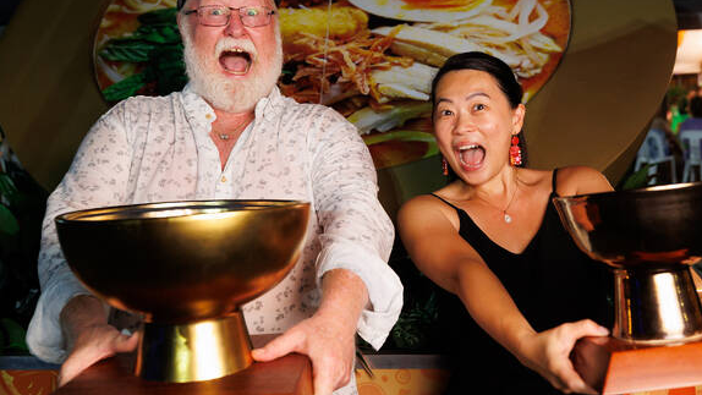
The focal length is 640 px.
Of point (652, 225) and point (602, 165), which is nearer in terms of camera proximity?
point (652, 225)

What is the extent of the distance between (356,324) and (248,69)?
75 cm

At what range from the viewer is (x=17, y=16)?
2.81 m

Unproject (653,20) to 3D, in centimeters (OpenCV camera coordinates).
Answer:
(111, -65, 231)

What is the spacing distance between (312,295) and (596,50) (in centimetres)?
151

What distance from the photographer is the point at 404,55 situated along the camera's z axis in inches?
94.5

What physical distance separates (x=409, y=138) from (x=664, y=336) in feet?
4.94

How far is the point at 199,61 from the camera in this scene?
1444 millimetres

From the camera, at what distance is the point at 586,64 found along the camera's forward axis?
7.42 feet

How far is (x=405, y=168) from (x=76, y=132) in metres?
1.25

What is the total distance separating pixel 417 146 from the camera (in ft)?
7.35

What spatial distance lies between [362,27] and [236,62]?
1.11m

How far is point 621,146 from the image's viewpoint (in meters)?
2.09

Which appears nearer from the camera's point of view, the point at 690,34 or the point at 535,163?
the point at 535,163

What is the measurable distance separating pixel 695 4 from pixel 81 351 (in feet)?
11.2

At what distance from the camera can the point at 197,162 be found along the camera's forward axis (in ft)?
4.60

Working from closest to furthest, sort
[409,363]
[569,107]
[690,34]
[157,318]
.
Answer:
[157,318]
[409,363]
[569,107]
[690,34]

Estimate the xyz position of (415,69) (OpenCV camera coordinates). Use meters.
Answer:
(0.24, -0.48, 2.38)

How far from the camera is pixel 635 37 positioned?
229 cm

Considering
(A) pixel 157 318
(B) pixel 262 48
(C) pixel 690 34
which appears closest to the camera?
(A) pixel 157 318

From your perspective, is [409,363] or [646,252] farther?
[409,363]

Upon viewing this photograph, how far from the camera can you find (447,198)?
1.60 metres

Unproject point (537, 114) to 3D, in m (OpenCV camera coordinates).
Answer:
(0.64, -0.29, 2.18)
